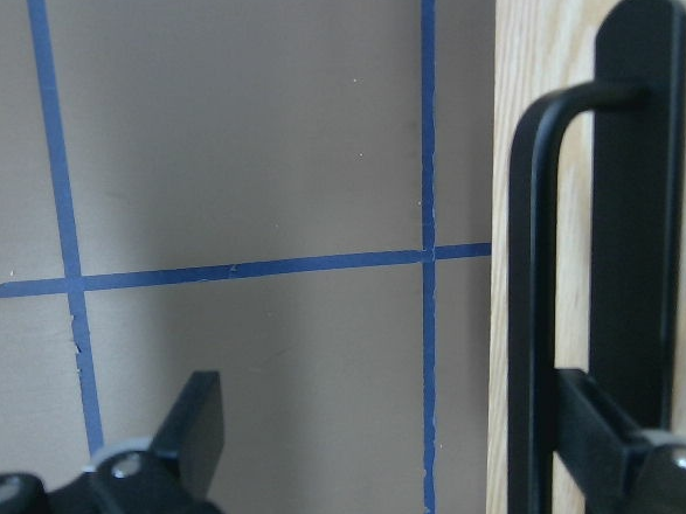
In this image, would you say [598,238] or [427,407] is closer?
[598,238]

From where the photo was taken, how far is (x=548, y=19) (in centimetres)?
19.0

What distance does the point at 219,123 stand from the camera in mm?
335

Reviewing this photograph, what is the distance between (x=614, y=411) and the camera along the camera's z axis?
0.119 metres

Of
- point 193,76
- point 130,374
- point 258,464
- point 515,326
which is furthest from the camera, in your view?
point 258,464

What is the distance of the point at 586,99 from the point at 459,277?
25.7cm

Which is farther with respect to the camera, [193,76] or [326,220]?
[326,220]

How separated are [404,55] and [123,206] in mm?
200

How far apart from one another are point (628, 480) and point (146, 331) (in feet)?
1.000

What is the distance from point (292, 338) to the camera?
37.1cm

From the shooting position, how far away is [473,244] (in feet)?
1.259

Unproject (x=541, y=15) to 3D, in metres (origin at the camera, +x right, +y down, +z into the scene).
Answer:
(0.071, -0.086, 0.193)

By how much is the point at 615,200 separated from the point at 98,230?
286 millimetres

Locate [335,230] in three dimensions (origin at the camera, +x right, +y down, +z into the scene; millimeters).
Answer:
(-5, -17, 362)

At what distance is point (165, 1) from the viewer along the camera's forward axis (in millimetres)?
316

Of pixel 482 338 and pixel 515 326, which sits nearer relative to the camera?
pixel 515 326

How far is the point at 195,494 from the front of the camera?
113 millimetres

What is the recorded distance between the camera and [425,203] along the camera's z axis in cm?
37.1

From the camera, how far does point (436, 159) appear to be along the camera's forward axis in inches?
14.43

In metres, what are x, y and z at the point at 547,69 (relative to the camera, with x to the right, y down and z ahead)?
(0.072, -0.066, 0.193)

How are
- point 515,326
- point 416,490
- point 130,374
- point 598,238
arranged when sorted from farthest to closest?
1. point 416,490
2. point 130,374
3. point 598,238
4. point 515,326

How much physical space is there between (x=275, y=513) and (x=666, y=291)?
330mm

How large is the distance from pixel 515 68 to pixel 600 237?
0.258ft
